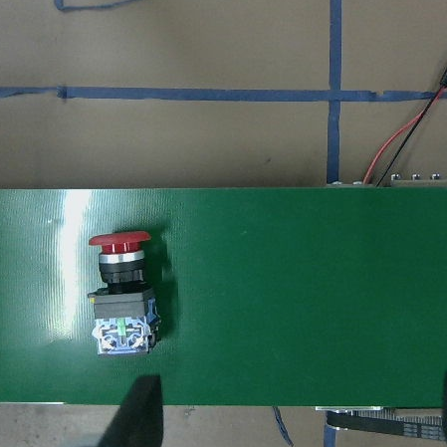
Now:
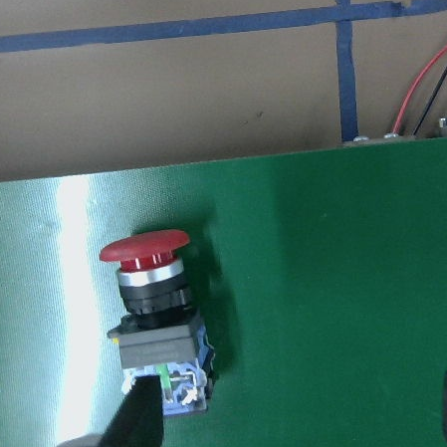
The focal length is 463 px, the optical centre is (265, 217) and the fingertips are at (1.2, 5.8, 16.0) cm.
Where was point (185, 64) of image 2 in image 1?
[218, 119]
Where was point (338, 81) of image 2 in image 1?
[327, 142]
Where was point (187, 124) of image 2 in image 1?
[213, 161]
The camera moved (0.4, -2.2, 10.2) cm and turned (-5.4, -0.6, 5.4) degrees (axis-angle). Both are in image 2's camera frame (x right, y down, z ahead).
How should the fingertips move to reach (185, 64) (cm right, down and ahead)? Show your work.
Same point in image 1: (218, 119)
Lens distortion: small
Corrected for the turn = (218, 119) rotated by (5.4, 0.6, -5.4) degrees = (210, 77)
Disparity in x = 210 - 185 = 25 px
Pixels from centre = 210 - 265 = -55 px
Depth = (focal length * move right - pixels from centre * move ahead) / disparity = (463 * 0.4 - (-55) * 10.2) / 25 = (185.2 - (-561)) / 25 = 746.2 / 25 = 29.8 cm
Right of the camera = (x - centre x) * depth / focal length = (185 - 265) * 29.8 / 463 = -5.1 cm
Down from the camera = (y - centre y) * depth / focal length = (64 - 217) * 29.8 / 463 = -9.8 cm
From the fingertips = (right, down, depth) - fingertips = (-5.1, -9.8, 29.8) - (1.2, 5.8, 16.0) = (-6.3, -15.6, 13.8) cm
Between the fingers? no
